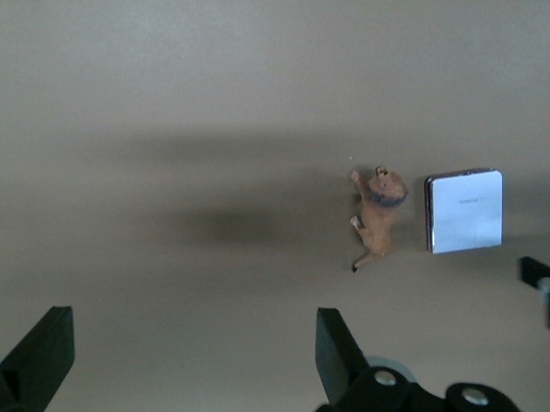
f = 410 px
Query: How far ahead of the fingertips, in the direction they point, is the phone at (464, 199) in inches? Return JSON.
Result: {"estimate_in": 10.6}
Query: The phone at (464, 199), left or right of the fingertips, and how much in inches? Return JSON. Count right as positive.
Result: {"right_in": 10.5}
